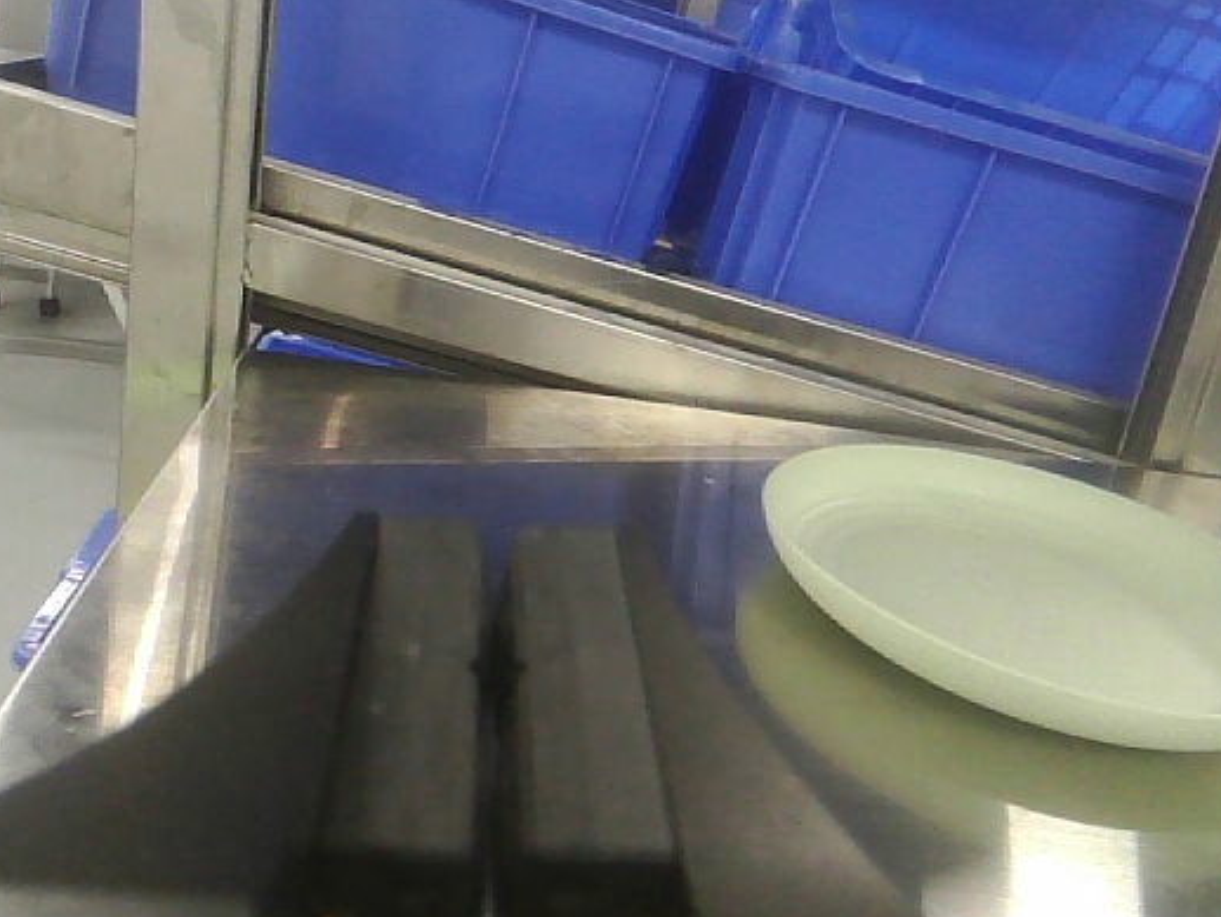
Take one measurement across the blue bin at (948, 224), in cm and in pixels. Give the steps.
Real size ≈ 14.6 cm
Endpoints: (916, 339), (978, 119)
Apparent size = √((978 - 916)² + (339 - 119)²) = 229 px
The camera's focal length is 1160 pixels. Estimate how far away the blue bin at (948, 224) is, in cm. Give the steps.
Depth = focal length × real size / apparent size = 1160 × 14.6 / 229 = 74.0 cm
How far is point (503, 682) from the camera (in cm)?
8.9
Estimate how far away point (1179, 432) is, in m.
0.710
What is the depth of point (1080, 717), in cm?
37.1
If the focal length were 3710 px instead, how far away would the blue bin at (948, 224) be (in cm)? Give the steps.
Depth = focal length × real size / apparent size = 3710 × 14.6 / 229 = 236.5 cm
